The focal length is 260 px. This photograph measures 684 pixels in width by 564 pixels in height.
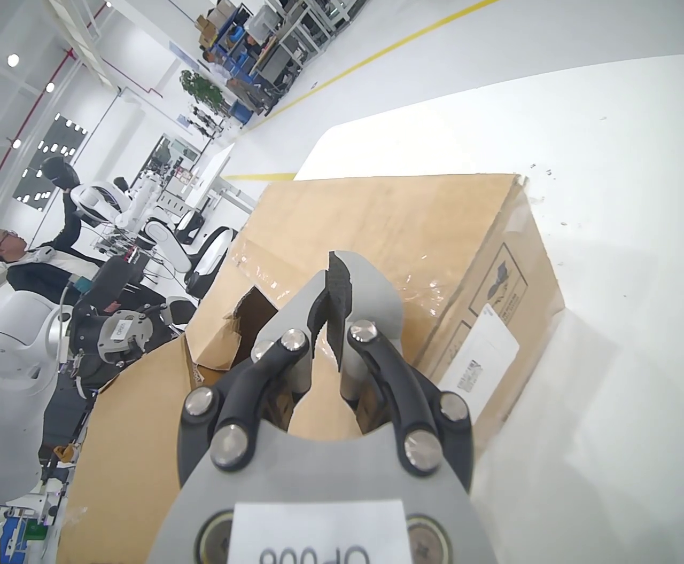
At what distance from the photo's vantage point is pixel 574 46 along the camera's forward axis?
0.92m

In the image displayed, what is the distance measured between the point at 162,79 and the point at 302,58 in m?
3.25

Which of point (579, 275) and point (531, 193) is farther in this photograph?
point (531, 193)

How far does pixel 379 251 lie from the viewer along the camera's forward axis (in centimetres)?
14.1

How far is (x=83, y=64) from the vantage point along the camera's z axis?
16.405 ft

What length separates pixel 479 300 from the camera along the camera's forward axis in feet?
0.37

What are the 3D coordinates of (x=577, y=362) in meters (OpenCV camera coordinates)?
(0.179, 0.065, 0.173)

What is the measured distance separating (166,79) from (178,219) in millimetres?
3688

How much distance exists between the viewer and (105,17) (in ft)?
14.32

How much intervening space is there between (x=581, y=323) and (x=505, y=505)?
144mm

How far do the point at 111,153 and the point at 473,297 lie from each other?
7.55 meters

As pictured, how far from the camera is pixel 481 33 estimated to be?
54.31 inches

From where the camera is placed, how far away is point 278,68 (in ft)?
13.76

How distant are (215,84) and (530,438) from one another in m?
6.58

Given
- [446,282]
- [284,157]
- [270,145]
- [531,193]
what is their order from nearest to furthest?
[446,282] < [531,193] < [284,157] < [270,145]

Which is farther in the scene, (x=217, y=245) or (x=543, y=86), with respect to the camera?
(x=217, y=245)

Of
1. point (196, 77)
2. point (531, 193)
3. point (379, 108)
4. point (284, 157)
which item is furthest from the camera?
point (196, 77)

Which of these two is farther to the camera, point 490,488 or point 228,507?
point 490,488

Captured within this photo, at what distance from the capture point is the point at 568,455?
0.16 metres

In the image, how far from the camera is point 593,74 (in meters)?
0.24

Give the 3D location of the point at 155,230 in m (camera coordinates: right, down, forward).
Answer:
(-1.288, -0.311, 1.846)

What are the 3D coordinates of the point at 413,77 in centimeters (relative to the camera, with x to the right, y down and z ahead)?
(56.4, -135.6, 170.2)

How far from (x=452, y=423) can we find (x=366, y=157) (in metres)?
0.53
